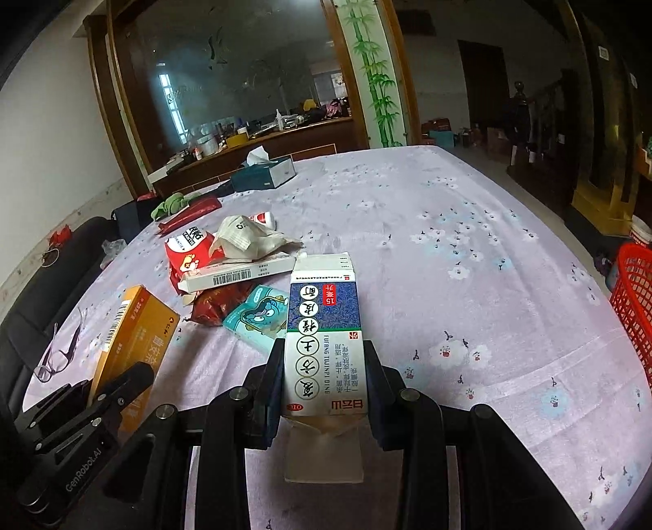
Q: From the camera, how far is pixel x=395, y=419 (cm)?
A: 6.8
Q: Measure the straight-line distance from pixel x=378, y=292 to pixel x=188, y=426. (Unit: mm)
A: 180
